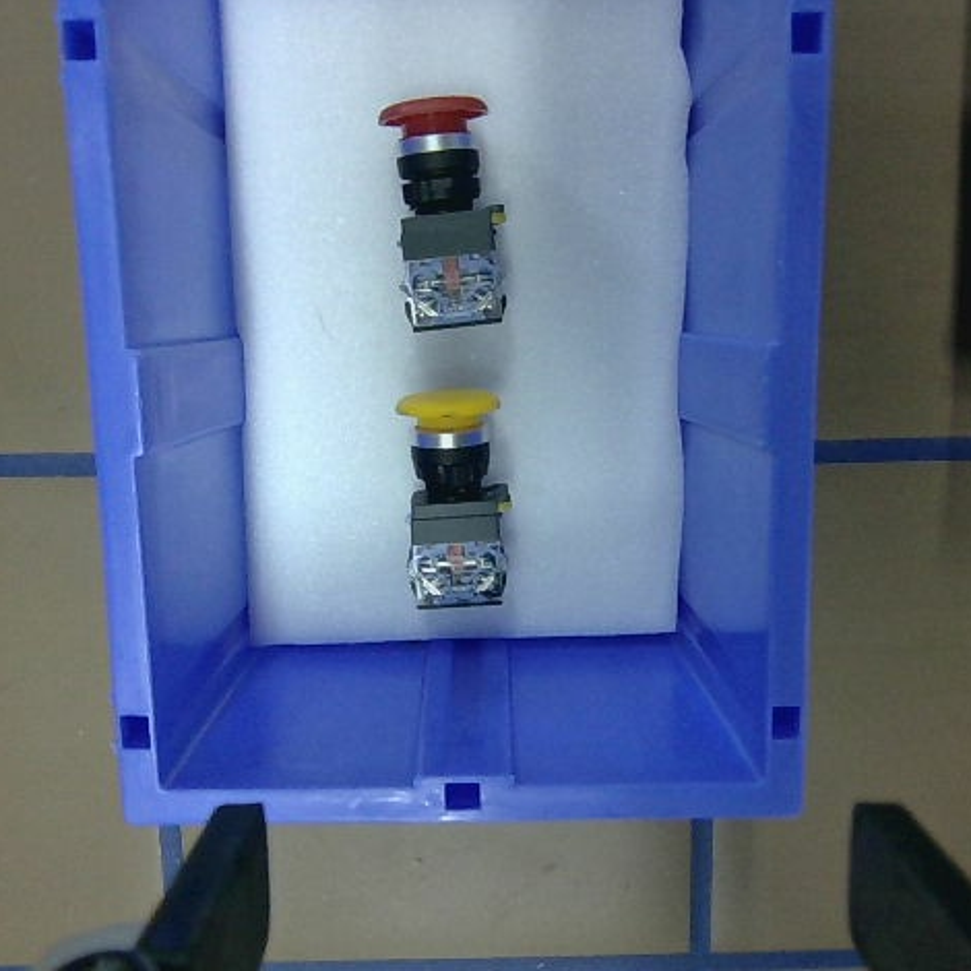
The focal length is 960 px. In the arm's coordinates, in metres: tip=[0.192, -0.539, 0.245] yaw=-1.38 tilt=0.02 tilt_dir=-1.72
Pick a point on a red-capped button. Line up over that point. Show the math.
Red-capped button: pixel (430, 114)
Going straight down, the gripper lands at: (517, 557)
Error right in the image ≈ -0.028 m
Error up in the image ≈ 0.160 m
Image right, in the arm's axes = (cos(yaw), sin(yaw)) = (cos(-1.38), sin(-1.38)) = (0.190, -0.982)
Image up, in the arm's axes = (-sin(yaw), cos(yaw)) = (0.982, 0.190)
Move = error right × image right + error up × image up = -0.028 × (0.190, -0.982) + 0.160 × (0.982, 0.190) = (0.152, 0.058) m
Goal = tip + move = (0.192, -0.539) + (0.152, 0.058) = (0.344, -0.481) m
Length of the move = √(0.152² + 0.058²) = 0.163 m
Lined up before the move (within 0.02 m)? 0.163 ≥ 0.02, so no
